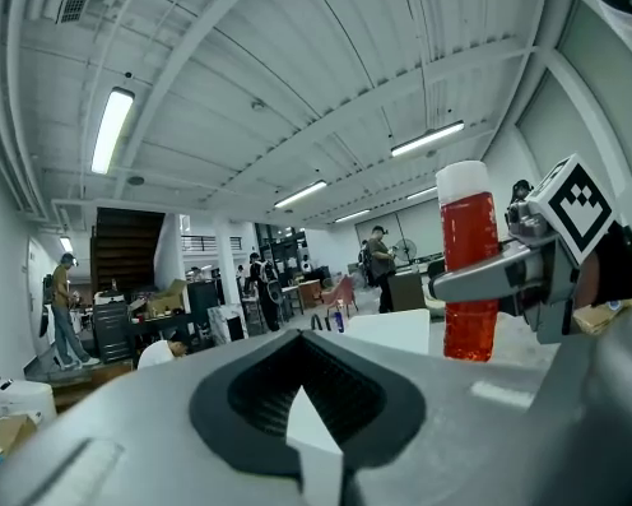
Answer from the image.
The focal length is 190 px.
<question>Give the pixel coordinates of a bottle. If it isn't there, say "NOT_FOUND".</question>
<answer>469,232</answer>
